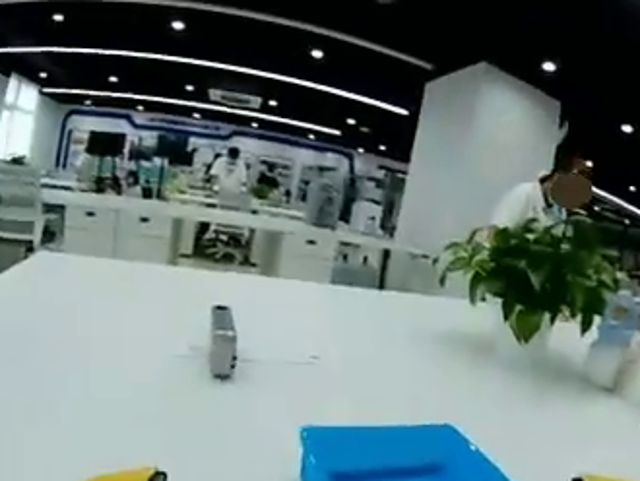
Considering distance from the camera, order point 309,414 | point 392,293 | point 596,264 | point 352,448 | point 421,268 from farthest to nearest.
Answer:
1. point 421,268
2. point 392,293
3. point 596,264
4. point 309,414
5. point 352,448

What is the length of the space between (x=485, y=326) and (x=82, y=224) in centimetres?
246.7

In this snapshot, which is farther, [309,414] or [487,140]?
[487,140]

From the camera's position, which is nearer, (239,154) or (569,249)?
(569,249)

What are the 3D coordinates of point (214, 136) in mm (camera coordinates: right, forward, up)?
(-1496, 5484, 1457)

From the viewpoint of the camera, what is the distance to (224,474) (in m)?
0.33

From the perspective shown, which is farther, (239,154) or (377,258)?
(239,154)

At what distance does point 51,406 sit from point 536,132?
3.51 m

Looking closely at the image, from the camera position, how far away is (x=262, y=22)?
3694 mm

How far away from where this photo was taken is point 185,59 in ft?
14.59

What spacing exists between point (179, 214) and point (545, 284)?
7.860 ft

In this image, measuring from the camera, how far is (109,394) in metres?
0.41

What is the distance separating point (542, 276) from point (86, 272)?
0.99 metres

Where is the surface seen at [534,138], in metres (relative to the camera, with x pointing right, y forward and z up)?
(1.735, 2.980, 0.883)

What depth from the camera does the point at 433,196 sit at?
10.994 feet

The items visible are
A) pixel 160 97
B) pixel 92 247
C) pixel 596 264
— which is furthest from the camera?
pixel 160 97

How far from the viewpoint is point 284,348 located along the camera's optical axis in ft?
2.22

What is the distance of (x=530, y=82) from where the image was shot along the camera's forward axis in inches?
117.88

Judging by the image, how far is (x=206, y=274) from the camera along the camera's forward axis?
3.561 feet

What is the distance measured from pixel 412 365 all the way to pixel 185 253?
4.48 meters

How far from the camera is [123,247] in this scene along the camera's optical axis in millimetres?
2484

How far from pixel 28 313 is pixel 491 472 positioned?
72.3 cm

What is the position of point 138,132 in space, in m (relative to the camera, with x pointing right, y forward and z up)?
(-2.724, 5.543, 1.628)
